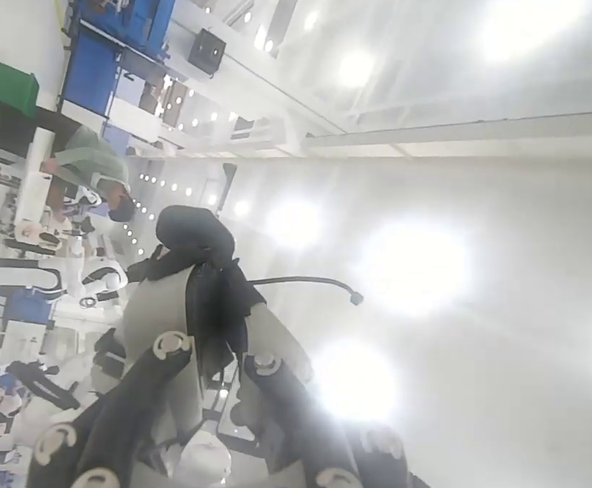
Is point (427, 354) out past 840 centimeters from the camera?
No.

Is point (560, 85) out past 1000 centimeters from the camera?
No.

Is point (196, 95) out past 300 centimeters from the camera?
Yes.

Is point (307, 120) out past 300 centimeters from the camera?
Yes.

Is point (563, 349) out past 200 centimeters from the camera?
Yes.

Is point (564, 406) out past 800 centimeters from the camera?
No.

